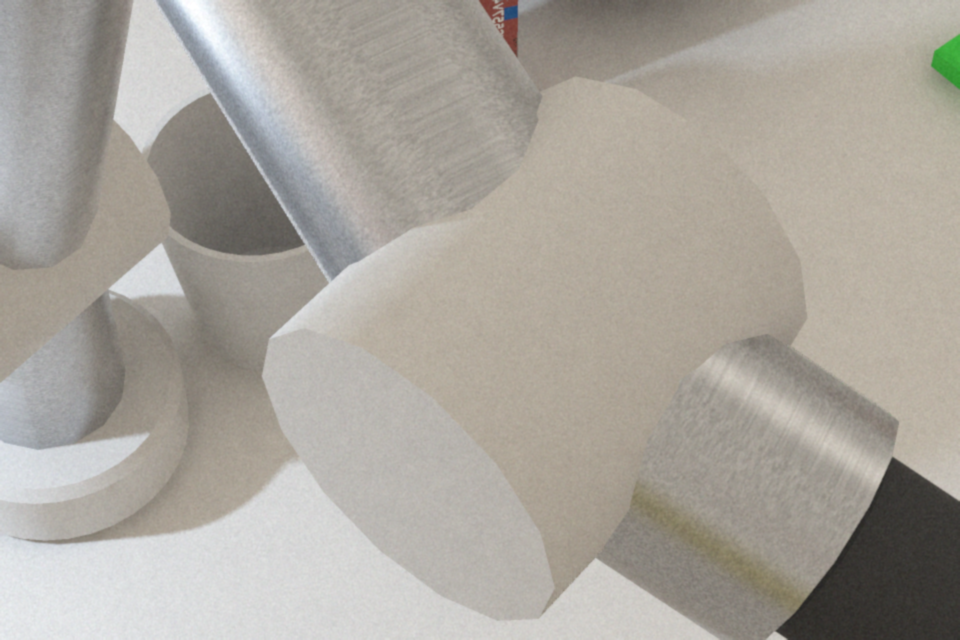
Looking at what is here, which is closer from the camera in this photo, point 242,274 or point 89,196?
point 89,196

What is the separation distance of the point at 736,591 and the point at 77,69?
0.298 meters

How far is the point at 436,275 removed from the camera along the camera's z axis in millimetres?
471

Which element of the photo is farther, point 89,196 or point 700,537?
point 89,196

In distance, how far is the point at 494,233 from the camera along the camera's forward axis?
0.476 meters

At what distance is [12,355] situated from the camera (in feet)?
2.706

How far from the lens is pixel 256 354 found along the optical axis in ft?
3.158

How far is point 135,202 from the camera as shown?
83.9 centimetres

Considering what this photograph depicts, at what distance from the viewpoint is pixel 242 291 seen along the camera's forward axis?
0.915 m

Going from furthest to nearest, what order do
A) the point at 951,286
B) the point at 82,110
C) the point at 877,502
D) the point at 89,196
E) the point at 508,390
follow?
the point at 951,286
the point at 89,196
the point at 82,110
the point at 877,502
the point at 508,390

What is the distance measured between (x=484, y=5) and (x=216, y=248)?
147 mm

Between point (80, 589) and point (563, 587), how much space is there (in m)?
0.466

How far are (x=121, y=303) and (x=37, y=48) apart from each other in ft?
0.915

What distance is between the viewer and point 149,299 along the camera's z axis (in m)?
0.996

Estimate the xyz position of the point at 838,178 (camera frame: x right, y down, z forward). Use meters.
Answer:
(0.151, -0.060, 1.032)

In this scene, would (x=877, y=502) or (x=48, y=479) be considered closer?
(x=877, y=502)

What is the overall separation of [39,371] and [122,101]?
21.6 centimetres

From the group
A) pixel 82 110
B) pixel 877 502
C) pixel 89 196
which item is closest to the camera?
pixel 877 502

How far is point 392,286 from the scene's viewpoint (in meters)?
0.473

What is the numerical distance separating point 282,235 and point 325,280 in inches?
3.24

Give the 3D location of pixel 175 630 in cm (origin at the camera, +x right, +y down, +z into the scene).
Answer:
(-11.3, 11.6, 90.9)

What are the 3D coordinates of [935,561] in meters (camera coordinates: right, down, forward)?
(0.092, 0.049, 0.492)

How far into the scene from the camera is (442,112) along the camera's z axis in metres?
0.493
